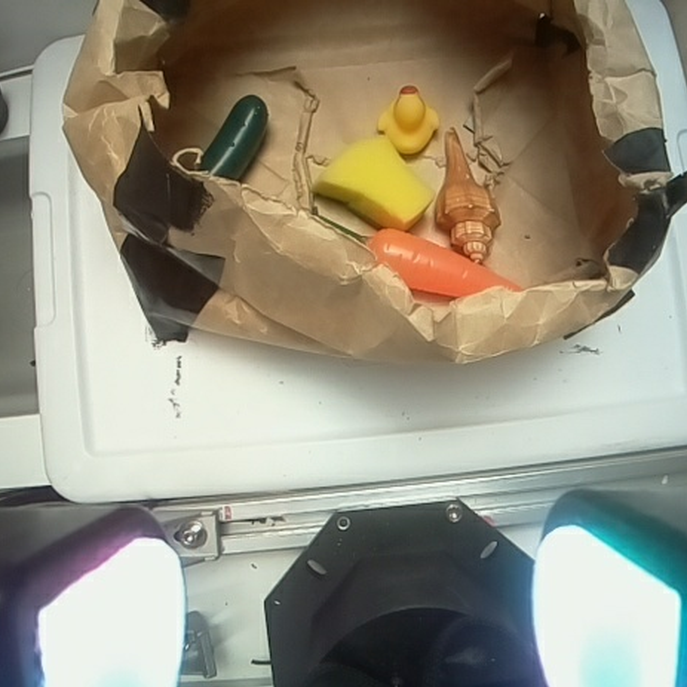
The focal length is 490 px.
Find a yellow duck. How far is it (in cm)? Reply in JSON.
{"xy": [411, 122], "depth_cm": 27.4}
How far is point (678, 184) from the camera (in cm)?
17.0
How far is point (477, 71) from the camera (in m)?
0.29
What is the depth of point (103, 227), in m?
0.30
